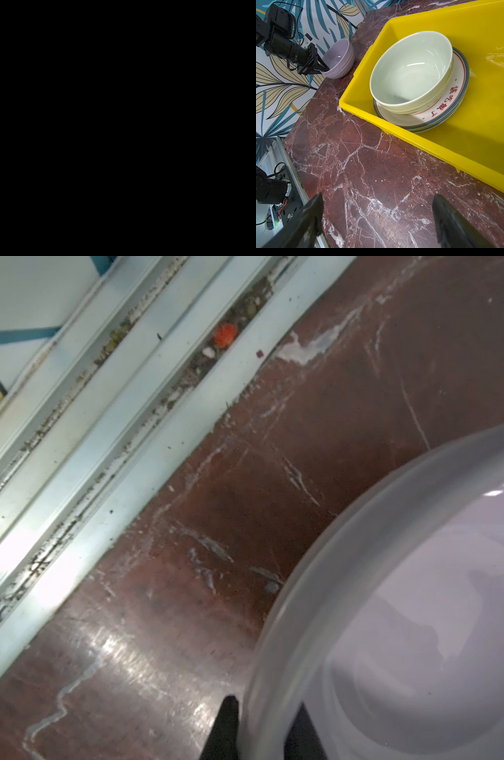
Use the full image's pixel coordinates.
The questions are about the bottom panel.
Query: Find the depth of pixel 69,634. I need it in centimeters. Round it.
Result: 12
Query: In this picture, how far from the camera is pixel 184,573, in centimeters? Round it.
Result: 12
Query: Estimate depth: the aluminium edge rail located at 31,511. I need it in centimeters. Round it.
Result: 13
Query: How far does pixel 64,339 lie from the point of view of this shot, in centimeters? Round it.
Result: 15
